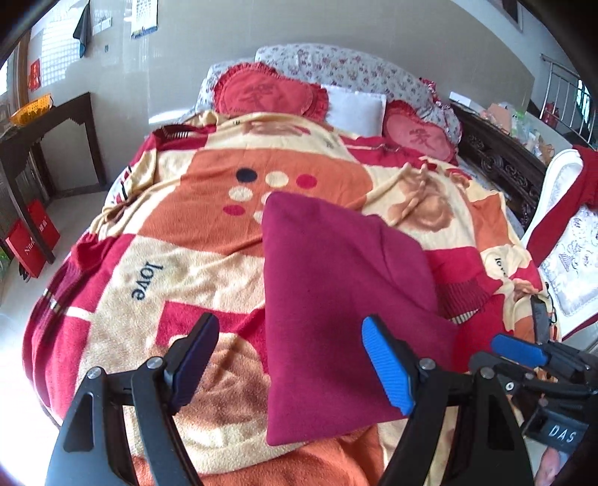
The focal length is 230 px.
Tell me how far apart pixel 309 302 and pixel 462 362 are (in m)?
0.221

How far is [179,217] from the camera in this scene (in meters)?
0.295

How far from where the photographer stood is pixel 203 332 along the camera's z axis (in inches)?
3.78

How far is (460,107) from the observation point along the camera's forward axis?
92.7 centimetres

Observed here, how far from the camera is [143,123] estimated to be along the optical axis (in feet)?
3.514

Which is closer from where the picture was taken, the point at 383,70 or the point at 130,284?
the point at 130,284

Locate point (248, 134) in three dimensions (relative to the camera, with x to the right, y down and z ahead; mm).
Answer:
(-89, -265, 446)

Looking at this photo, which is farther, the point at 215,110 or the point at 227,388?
the point at 215,110

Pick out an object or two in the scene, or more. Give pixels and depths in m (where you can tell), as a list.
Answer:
- dark side table (49, 126)
- white pillow (355, 106): 0.737 m
- patterned blanket (186, 261): 0.264 m
- folded maroon garment (336, 299): 0.196 m
- white chair (561, 243)

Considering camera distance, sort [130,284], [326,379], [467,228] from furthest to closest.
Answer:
1. [467,228]
2. [130,284]
3. [326,379]

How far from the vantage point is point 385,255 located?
0.786ft

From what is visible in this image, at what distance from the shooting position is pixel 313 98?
700 mm

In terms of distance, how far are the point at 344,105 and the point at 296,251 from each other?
31.34 inches

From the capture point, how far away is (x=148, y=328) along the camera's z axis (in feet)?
0.656

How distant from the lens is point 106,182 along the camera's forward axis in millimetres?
1323

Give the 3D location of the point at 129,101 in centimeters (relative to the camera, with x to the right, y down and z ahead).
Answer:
(-101.1, -97.3, 93.5)

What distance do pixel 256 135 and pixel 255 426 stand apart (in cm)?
49.3

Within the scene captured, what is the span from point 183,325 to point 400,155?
1.934 ft
